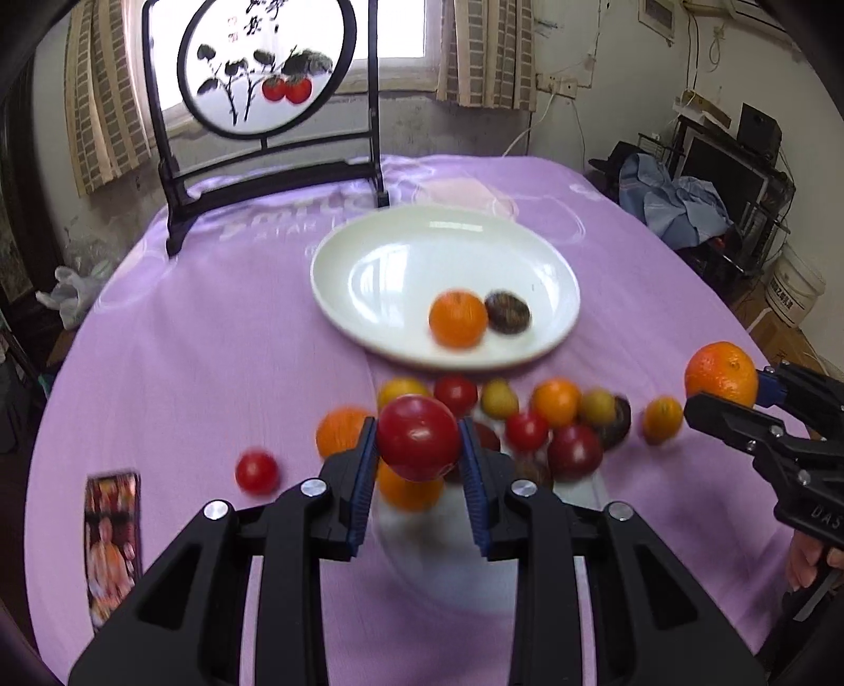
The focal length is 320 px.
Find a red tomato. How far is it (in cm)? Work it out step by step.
Pixel: (416, 438)
Opposite edges: (419, 394), (419, 482)
Span in pixels = 482 - 394 = 88 px
True span ~ 3.0 cm
Depth = focal length * true span / span in pixels = 320 * 3.0 / 88 = 10.9 cm
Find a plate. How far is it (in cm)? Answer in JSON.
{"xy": [370, 253], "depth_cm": 33.8}
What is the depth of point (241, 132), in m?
0.357
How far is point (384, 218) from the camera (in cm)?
35.8
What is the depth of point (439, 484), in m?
0.169
